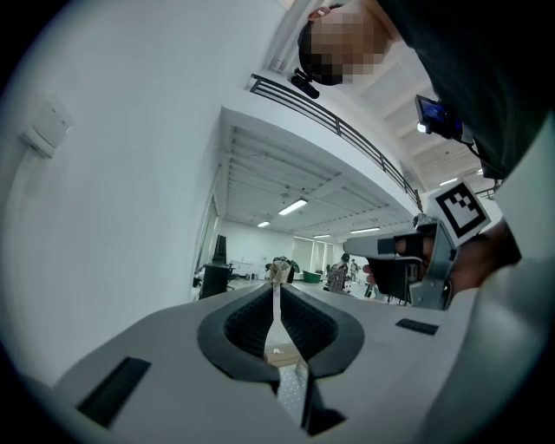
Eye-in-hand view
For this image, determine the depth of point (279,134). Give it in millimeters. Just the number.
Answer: 1265
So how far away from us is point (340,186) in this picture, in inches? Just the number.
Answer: 89
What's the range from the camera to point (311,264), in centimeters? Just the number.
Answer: 685
